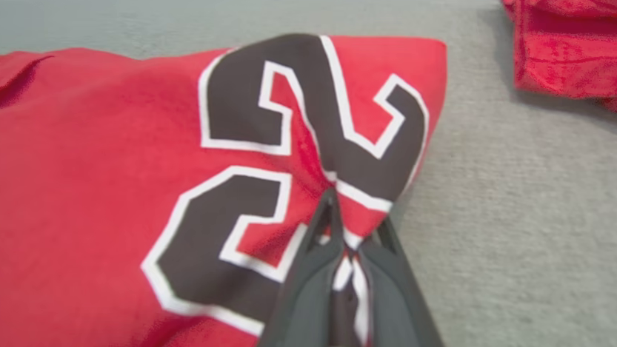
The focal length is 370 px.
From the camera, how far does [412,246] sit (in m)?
0.119

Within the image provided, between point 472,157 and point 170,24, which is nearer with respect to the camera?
point 472,157

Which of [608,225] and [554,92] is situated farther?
[554,92]

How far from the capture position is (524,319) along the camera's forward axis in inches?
3.93

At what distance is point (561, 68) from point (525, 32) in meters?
0.025

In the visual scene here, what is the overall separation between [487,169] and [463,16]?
0.493 feet

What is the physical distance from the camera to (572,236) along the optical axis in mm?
115

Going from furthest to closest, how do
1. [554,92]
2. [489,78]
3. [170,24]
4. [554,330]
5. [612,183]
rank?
[170,24] > [489,78] > [554,92] > [612,183] > [554,330]

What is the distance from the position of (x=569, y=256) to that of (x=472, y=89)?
0.312 feet

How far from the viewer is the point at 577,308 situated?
0.100m

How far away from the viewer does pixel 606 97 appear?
14.6 centimetres

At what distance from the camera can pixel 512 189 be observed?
130 millimetres

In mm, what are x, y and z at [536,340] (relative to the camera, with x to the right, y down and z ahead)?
(65, 48, 96)

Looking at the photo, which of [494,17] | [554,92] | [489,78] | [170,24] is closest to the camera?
[554,92]

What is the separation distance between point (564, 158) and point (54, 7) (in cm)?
38.3

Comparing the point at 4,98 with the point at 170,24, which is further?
the point at 170,24

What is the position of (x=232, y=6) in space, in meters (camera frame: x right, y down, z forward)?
(-0.056, -0.125, 0.280)

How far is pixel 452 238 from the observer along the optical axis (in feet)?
0.392

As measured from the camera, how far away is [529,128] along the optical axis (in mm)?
151

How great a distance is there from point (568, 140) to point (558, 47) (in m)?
0.043

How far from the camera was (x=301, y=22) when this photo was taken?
24.7cm

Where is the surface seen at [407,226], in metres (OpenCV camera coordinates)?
(0.035, 0.019, 0.124)

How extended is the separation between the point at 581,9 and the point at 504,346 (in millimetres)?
140
